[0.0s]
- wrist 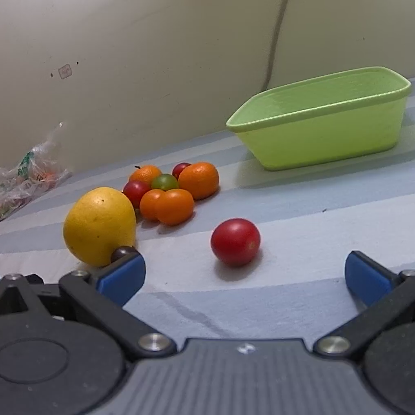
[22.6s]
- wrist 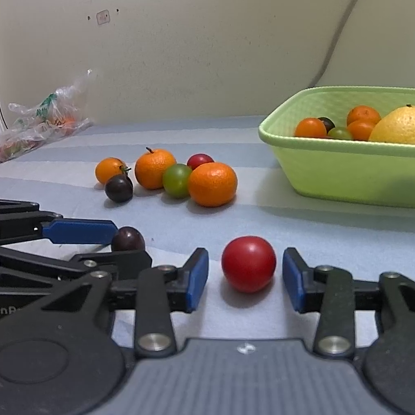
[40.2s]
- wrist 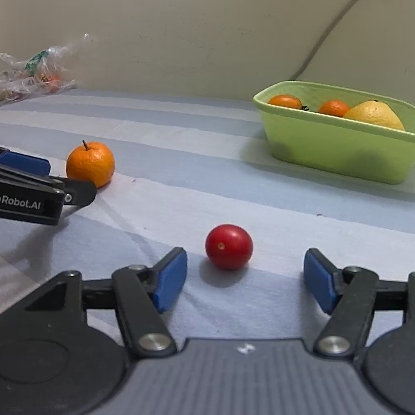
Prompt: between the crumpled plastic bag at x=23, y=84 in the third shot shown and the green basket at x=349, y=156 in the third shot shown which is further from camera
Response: The crumpled plastic bag is deeper.

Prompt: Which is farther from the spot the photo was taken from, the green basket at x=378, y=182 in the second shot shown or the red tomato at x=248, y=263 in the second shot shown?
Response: The green basket is farther.

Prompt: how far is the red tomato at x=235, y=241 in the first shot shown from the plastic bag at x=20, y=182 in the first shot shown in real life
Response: approx 63.8 centimetres

